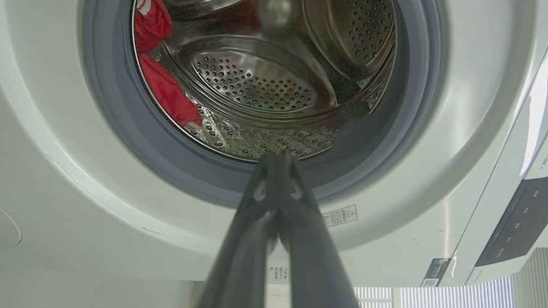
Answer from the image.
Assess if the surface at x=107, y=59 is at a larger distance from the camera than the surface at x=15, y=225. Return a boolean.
false

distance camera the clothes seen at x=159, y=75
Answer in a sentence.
Relative to the camera, the clothes seen at x=159, y=75 sits at a depth of 44.1 centimetres.

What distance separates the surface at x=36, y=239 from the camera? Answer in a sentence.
The surface at x=36, y=239 lies at roughly 44.8 centimetres from the camera.

